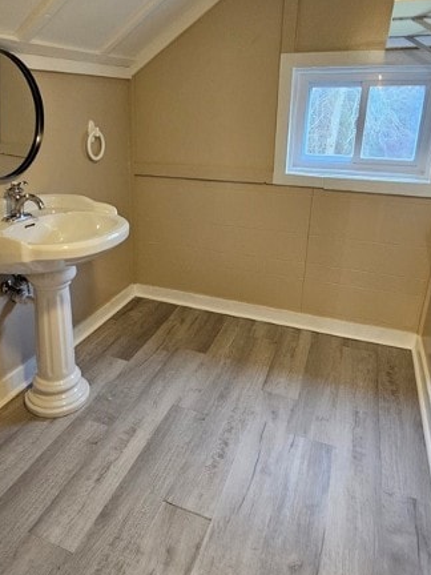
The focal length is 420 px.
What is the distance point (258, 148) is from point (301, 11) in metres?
0.74

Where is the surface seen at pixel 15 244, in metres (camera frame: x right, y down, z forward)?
(-0.72, -0.16, 1.44)

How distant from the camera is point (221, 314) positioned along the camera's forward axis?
2.88 metres

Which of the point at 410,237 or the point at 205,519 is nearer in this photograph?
the point at 205,519

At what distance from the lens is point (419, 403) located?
2.17 metres

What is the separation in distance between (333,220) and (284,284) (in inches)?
20.0

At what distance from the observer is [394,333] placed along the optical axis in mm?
2604

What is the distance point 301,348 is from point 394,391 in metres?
0.53

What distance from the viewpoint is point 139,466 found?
67.5 inches

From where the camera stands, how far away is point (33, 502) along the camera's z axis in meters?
1.54

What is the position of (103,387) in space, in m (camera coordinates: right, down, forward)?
(-0.57, 0.48, 2.12)

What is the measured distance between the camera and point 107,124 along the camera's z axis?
235cm

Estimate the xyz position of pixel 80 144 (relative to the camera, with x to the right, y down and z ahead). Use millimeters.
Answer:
(-743, -792, 2157)

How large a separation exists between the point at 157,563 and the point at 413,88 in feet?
7.79

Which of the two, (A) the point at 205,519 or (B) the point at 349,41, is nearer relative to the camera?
(A) the point at 205,519

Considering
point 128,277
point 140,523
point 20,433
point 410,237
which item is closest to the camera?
point 140,523

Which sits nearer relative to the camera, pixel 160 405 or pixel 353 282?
pixel 160 405

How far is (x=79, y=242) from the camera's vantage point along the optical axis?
1.49 m

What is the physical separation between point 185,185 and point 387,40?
1.34m

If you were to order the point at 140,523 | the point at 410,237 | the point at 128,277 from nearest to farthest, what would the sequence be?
the point at 140,523
the point at 410,237
the point at 128,277

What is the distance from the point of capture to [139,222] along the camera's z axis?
287 cm

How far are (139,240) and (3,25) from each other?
64.3 inches

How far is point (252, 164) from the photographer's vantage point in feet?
8.13
